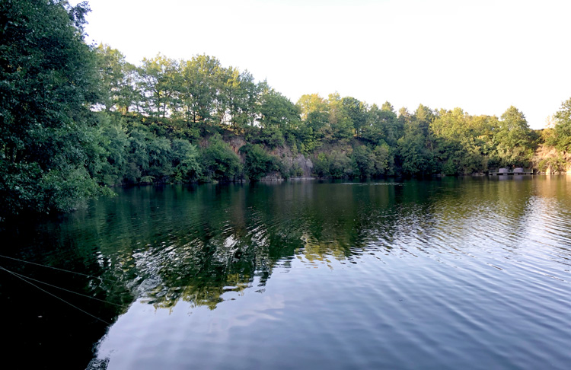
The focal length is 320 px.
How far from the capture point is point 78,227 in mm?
21812

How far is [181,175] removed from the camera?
70.8 m

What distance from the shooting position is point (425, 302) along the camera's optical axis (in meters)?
9.82

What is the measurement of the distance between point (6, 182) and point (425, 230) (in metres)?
22.9

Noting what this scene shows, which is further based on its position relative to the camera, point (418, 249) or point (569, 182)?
point (569, 182)

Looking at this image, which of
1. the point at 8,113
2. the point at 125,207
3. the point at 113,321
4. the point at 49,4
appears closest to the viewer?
the point at 113,321

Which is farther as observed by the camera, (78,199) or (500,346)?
(78,199)

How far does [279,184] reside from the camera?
71.1m

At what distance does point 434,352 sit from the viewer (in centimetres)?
721

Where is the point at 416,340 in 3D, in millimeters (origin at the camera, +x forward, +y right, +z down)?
(7691, 3129, 3709)

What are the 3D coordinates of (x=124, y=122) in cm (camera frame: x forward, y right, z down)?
(6500, -3242, -1265)

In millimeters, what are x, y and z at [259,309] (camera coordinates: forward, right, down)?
(9555, -777, 3684)

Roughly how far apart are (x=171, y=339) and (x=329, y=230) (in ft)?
46.3

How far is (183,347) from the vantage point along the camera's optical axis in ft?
24.8

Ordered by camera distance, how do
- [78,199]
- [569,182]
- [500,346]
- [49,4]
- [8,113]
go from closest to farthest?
[500,346]
[8,113]
[49,4]
[78,199]
[569,182]

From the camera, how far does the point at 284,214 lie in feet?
89.8

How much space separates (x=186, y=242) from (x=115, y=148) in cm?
4043

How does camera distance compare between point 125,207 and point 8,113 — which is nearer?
point 8,113

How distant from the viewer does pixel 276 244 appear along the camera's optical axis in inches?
691

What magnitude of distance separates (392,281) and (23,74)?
1923 centimetres

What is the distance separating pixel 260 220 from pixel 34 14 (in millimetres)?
17889

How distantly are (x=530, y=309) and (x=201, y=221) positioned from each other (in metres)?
19.6

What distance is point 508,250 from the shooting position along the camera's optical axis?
15484mm
